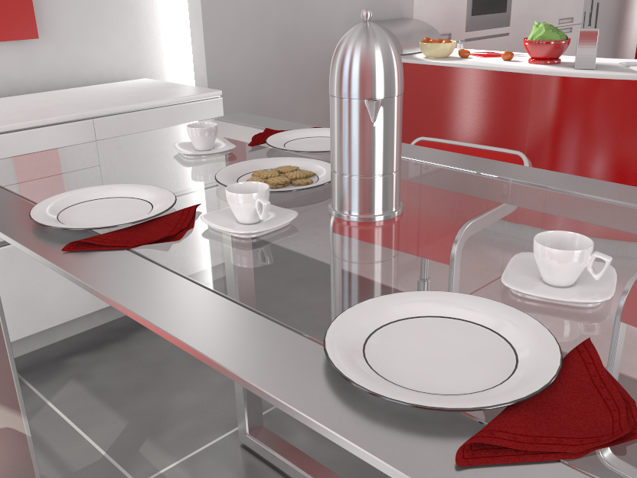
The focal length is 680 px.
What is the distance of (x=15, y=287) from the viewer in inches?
97.0

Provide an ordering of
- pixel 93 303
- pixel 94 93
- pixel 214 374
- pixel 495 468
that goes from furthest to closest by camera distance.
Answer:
1. pixel 94 93
2. pixel 93 303
3. pixel 214 374
4. pixel 495 468

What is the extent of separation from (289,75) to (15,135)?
1.77 meters

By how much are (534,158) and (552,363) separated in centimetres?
298

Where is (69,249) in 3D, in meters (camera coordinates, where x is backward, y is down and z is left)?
(-0.90, 0.01, 0.33)

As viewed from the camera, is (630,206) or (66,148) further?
(66,148)

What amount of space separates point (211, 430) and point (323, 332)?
5.20ft

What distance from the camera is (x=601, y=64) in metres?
3.38

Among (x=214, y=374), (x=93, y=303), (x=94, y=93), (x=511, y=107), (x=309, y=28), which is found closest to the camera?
(x=214, y=374)

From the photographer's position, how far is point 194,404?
227cm

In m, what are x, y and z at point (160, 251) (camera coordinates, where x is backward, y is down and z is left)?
(-0.89, 0.02, 0.21)

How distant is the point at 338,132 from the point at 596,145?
2.60 meters

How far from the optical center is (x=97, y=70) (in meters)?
3.21

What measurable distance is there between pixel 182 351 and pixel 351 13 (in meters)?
2.35

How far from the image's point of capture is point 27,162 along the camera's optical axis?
4.40 feet

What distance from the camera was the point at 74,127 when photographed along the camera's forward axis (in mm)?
2480

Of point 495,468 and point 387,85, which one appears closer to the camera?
point 495,468

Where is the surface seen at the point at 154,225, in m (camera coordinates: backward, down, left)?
(-0.97, -0.02, 0.24)

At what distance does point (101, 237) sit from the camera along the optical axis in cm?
92

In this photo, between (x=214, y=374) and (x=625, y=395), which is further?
(x=214, y=374)

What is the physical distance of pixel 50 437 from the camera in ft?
6.95

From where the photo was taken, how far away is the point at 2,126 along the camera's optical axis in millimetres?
2301

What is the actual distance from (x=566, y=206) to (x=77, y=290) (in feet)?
6.90
